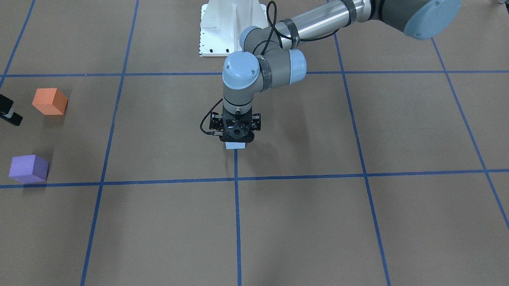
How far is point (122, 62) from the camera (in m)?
0.996
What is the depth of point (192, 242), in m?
0.753
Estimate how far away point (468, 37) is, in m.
1.128
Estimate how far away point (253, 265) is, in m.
0.736
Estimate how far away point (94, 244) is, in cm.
74.2
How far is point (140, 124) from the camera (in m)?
0.891
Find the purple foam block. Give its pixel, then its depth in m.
(25, 169), 0.752 m
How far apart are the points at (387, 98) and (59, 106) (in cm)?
110.6
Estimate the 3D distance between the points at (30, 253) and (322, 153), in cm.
86.4
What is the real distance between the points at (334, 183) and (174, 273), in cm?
51.9
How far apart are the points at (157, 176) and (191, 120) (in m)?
0.211
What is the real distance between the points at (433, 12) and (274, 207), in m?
0.624
